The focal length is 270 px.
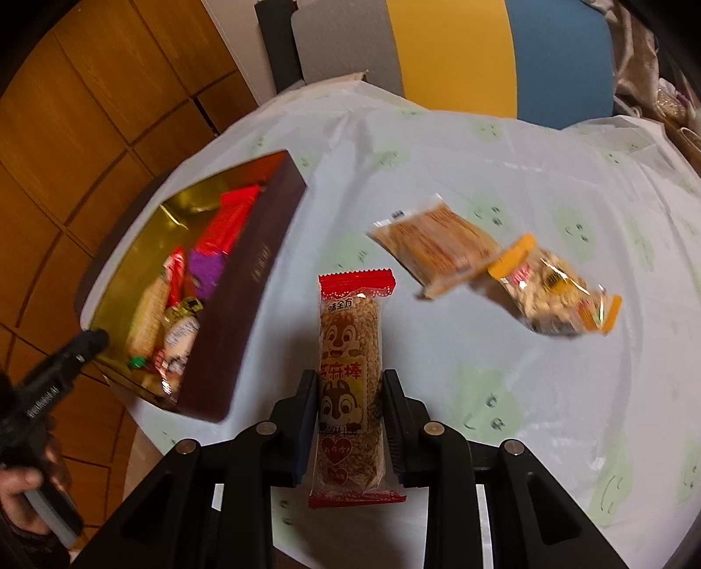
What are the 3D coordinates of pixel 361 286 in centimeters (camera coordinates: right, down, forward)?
(0.7, -1.0, 14.4)

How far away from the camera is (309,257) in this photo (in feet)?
0.76

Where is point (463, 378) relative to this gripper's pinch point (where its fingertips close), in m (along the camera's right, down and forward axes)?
(0.070, 0.008, 0.022)

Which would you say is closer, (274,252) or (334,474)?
(334,474)

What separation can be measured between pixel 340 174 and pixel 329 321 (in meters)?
0.22

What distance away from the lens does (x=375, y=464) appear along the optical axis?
98 millimetres

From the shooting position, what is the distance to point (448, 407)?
0.477ft

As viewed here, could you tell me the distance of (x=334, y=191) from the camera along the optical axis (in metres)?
0.27

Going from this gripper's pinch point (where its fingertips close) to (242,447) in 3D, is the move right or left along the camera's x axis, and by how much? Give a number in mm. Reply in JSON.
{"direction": "left", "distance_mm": 32}

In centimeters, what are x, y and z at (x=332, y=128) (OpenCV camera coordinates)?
(-2.5, -27.9, 35.5)

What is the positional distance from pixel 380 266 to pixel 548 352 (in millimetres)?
141

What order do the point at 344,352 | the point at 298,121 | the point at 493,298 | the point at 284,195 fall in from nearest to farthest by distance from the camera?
the point at 344,352 → the point at 493,298 → the point at 284,195 → the point at 298,121

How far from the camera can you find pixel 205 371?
0.16m

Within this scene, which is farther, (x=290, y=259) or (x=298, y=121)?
(x=298, y=121)

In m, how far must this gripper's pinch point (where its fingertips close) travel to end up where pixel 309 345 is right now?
0.07

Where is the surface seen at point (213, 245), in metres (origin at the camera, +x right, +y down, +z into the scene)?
(-0.144, -0.065, 0.259)

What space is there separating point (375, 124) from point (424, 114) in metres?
0.08

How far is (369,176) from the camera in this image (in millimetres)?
269

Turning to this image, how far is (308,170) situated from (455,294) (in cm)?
24.1

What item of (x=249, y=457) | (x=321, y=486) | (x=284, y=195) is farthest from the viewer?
(x=284, y=195)

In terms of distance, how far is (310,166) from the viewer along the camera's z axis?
1.008ft

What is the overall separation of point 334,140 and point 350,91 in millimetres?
287

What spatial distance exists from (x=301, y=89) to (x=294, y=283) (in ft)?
2.66

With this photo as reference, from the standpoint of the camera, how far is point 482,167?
0.780 ft

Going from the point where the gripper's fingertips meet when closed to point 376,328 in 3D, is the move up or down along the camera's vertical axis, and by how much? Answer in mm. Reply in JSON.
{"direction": "up", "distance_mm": 26}

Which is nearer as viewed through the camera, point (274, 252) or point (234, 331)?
point (234, 331)

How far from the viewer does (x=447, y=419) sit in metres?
0.14
